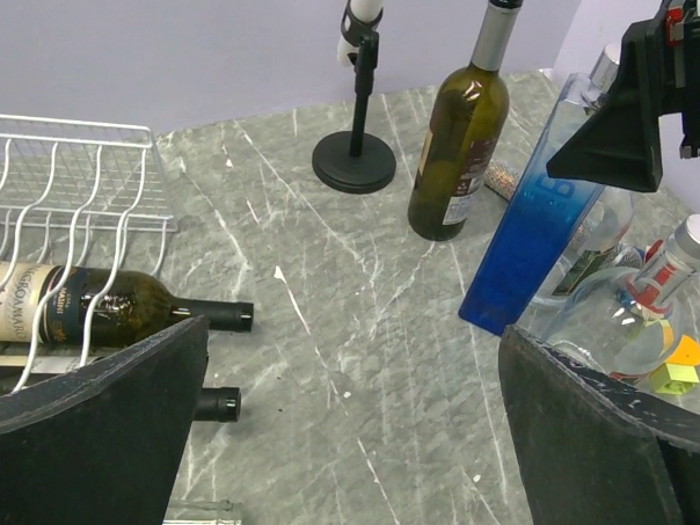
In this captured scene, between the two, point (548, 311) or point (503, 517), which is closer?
point (503, 517)

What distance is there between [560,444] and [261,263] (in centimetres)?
49.8

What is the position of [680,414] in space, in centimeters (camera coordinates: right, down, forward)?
(5.8, 2.7, 8.4)

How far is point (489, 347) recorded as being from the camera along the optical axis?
53.6 centimetres

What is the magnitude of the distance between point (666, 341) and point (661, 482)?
1.287 ft

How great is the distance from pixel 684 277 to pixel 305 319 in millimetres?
350

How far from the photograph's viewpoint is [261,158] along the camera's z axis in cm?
69.2

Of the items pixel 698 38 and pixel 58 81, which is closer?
pixel 698 38

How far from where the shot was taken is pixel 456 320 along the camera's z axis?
0.554 m

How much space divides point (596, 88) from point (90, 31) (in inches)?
21.26

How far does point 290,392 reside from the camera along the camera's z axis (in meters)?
0.486

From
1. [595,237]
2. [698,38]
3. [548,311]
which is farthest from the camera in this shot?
[548,311]

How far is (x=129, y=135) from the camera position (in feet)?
2.266

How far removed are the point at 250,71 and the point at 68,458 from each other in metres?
0.692

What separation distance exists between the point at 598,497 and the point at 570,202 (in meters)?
0.345

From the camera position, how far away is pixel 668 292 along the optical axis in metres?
0.367

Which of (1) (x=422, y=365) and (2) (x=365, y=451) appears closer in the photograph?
(2) (x=365, y=451)

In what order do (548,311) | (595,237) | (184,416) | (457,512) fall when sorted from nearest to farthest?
(184,416) → (457,512) → (595,237) → (548,311)

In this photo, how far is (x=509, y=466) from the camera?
458mm

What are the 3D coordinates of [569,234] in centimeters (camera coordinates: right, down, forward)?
(18.7, -2.4, 41.7)

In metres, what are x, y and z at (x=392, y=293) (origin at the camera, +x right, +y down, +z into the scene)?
(0.049, 0.036, 0.569)

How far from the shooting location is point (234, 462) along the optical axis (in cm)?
44.1

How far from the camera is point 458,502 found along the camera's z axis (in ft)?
1.424
